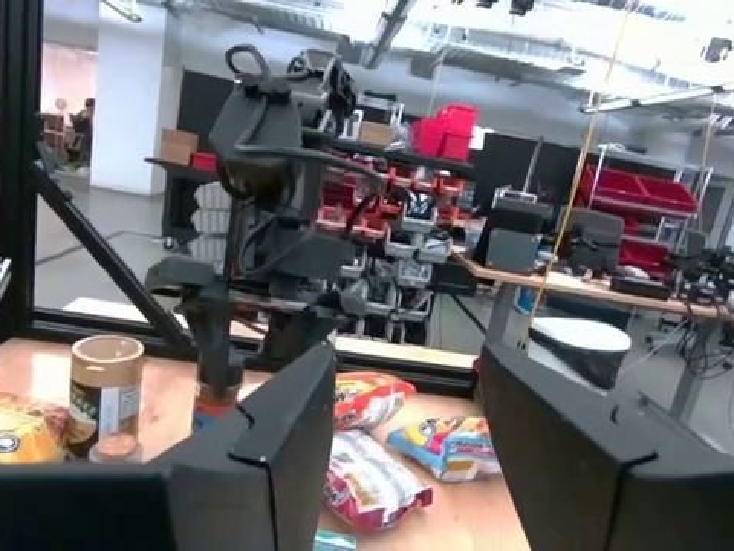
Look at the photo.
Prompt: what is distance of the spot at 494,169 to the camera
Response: About 190.0 in

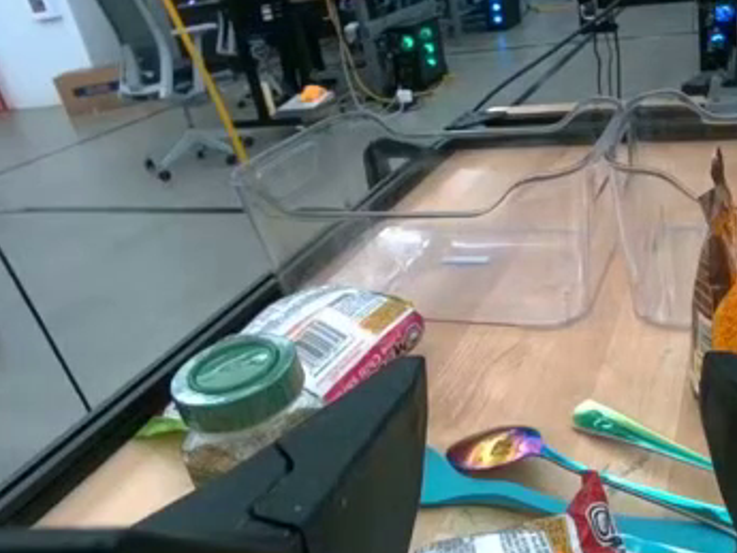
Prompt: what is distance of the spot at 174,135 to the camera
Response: About 193.9 in

